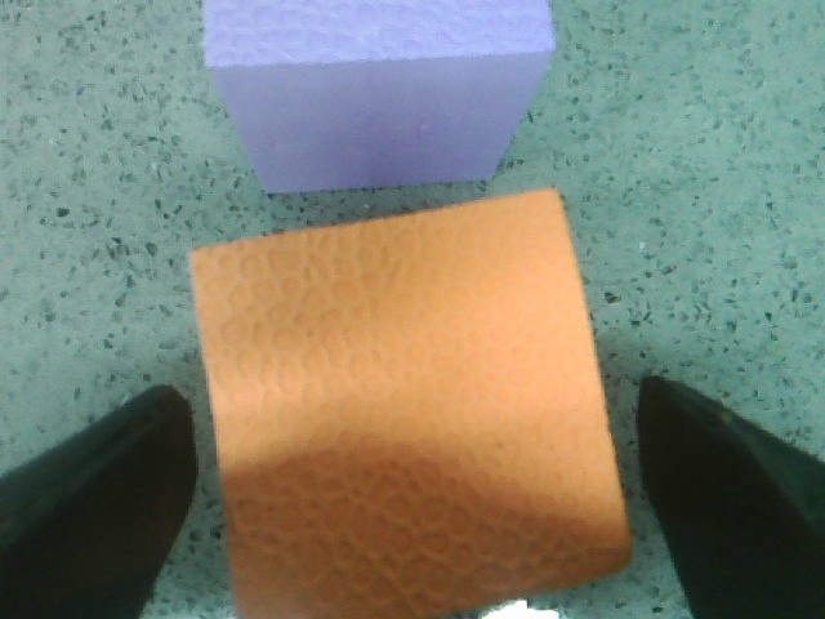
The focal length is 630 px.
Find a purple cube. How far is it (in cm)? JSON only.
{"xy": [348, 93], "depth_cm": 11.7}
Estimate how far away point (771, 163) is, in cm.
17.4
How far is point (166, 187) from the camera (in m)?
0.162
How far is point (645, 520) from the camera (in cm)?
14.9
